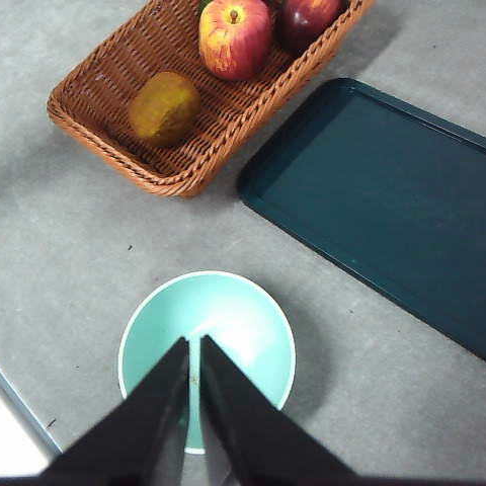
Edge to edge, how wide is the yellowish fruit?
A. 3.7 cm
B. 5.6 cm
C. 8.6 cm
B
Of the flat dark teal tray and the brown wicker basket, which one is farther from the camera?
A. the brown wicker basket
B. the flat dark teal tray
A
